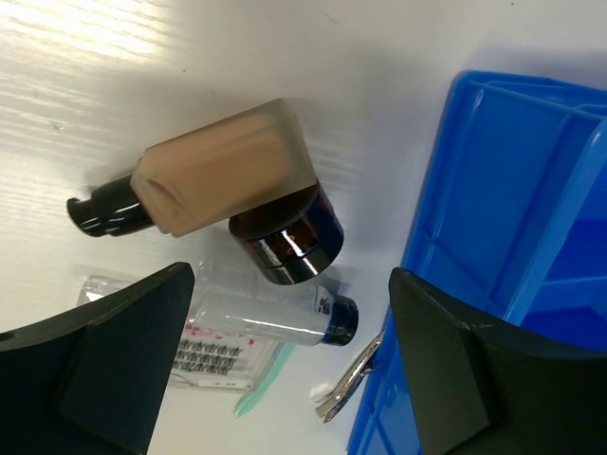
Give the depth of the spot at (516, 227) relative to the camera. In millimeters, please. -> about 147 millimetres
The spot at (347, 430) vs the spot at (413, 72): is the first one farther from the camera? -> yes
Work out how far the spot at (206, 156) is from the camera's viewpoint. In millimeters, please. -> about 142 millimetres
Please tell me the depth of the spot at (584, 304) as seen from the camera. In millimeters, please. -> about 300 millimetres
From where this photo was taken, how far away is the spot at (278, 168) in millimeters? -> about 152 millimetres
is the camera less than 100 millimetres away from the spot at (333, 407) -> no
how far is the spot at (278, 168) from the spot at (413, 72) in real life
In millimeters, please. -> about 82 millimetres
